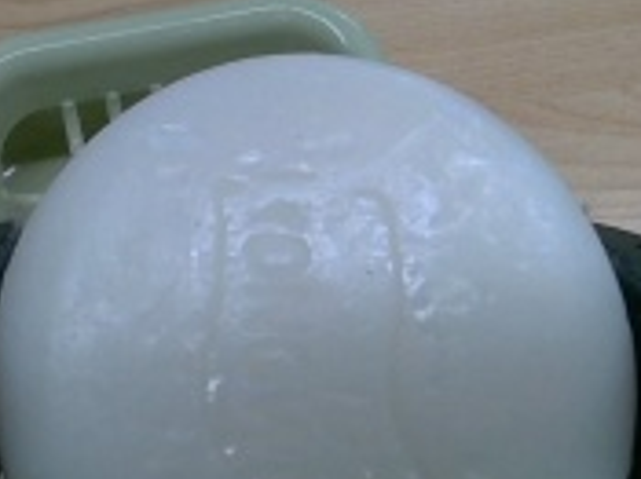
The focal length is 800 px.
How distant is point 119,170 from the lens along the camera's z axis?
7.7 centimetres

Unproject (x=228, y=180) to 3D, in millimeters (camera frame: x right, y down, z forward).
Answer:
(-9, -6, 75)

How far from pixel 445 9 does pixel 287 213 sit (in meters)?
0.140

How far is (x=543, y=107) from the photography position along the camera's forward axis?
0.194m

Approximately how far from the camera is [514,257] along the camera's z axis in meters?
0.077

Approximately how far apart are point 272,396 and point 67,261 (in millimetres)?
23

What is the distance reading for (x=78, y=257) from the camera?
2.88 inches

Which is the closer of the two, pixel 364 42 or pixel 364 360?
pixel 364 360

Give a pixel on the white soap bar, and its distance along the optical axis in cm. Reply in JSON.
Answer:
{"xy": [313, 367], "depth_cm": 7.0}

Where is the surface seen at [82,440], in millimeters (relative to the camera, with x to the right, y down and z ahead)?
(-21, 18, 68)

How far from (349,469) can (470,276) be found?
0.021 m

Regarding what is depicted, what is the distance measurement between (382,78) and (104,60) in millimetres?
78

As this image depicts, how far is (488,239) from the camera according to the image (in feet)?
0.253

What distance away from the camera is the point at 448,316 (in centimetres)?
7.4

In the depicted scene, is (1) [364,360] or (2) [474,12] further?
(2) [474,12]

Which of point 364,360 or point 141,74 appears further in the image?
point 141,74

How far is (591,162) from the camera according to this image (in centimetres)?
19.2

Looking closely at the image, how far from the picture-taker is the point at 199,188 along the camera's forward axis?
0.075m
